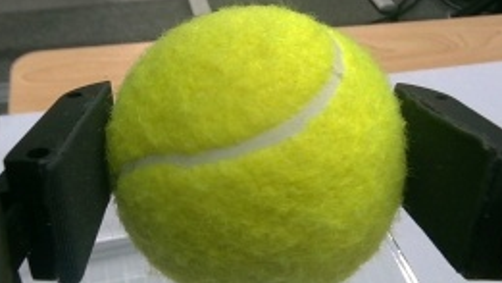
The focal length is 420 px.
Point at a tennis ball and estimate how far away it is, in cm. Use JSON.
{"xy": [256, 156], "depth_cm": 7.8}
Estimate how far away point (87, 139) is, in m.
0.09
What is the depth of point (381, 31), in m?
0.46
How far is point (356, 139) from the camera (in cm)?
8.1
